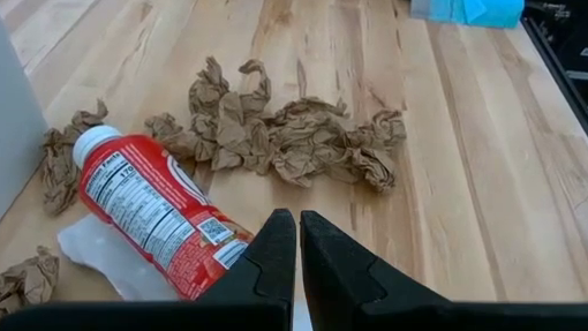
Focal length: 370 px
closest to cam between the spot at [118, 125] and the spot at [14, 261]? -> spot at [14, 261]
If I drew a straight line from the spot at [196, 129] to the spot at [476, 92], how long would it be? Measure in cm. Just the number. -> 31.2
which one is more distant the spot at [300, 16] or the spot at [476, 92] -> spot at [300, 16]
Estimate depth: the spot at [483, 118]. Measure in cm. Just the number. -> 40.0
